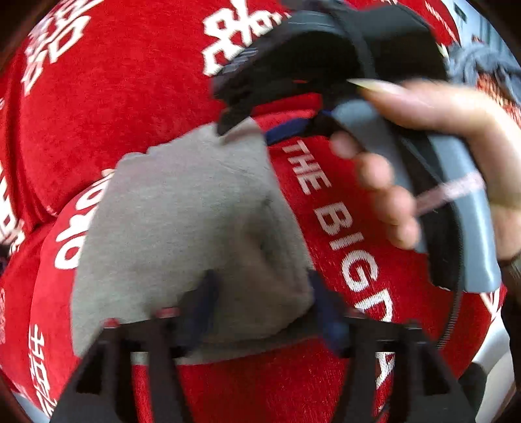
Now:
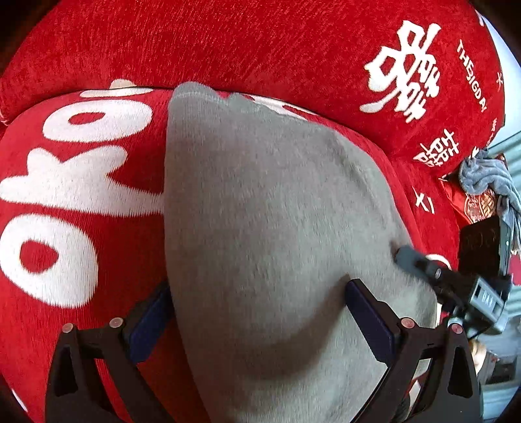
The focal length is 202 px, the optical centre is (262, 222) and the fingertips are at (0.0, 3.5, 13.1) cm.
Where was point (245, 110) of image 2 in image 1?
[153, 152]
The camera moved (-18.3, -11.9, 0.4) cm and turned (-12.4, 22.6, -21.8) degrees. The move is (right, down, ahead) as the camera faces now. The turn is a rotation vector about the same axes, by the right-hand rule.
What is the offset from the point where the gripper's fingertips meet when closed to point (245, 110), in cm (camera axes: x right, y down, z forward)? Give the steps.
Same point in image 1: (153, 152)
Lens distortion: too large to triangulate
Depth by eye ≈ 14.6 cm
Right of the camera ≈ -1.4 cm
Down from the camera ≈ -9.1 cm
From the fingertips = (right, down, depth) - fingertips = (-1.4, -9.1, 14.6) - (0.0, 3.5, 13.1) = (-1.4, -12.6, 1.5) cm
Between the fingers? no
